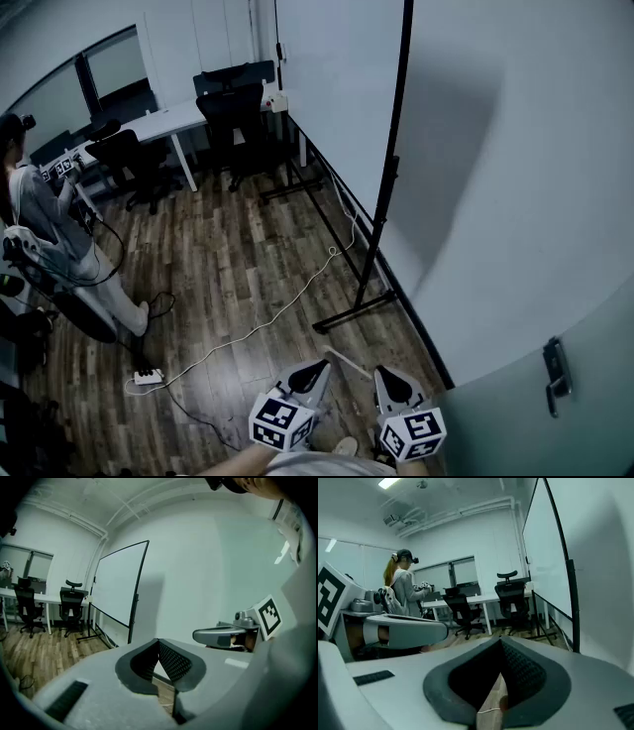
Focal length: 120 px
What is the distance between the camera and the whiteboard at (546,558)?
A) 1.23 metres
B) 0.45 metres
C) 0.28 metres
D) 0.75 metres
D)
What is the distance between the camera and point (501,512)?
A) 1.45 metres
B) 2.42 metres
B)
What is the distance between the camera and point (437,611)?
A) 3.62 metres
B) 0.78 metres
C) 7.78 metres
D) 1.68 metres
A)
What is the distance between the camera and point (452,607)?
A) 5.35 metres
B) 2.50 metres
B)
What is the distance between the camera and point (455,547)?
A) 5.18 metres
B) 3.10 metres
B)
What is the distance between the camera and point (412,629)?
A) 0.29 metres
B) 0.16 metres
B)
